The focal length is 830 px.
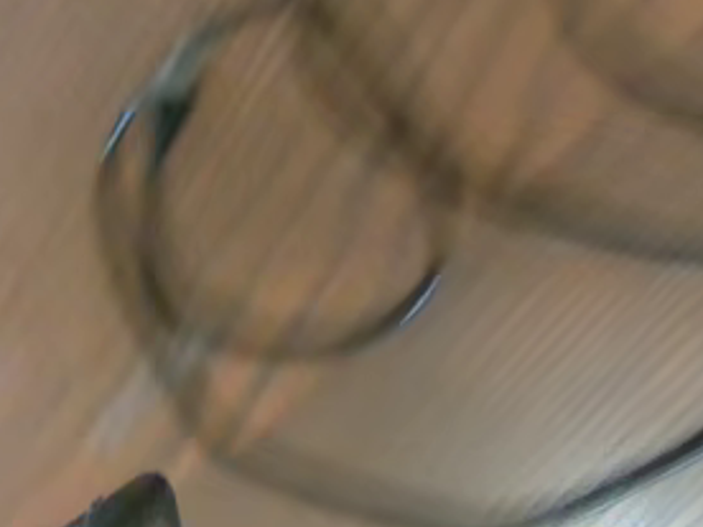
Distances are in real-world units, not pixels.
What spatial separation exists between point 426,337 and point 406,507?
0.066 metres

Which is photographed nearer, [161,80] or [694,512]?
[694,512]

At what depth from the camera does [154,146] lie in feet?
1.089

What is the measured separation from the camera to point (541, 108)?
27.2cm

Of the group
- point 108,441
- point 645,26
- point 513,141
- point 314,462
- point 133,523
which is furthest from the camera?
point 108,441

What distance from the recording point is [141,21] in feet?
1.071

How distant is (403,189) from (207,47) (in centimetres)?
9.3

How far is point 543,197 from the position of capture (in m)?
0.275

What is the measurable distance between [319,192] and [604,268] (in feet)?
0.351

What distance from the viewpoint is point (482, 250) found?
0.287m

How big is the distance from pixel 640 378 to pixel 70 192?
23.4cm

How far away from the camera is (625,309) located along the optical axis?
10.61 inches

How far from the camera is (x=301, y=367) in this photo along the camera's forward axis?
0.320 m

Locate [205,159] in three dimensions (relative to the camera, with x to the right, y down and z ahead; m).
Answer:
(-0.054, -0.040, 0.324)

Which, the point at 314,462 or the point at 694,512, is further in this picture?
the point at 314,462

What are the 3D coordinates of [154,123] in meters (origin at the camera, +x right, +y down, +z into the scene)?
(-0.074, -0.054, 0.331)

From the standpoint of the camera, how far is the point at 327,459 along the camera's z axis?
322 millimetres

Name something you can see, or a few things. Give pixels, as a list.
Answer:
- black cable [413, 309]
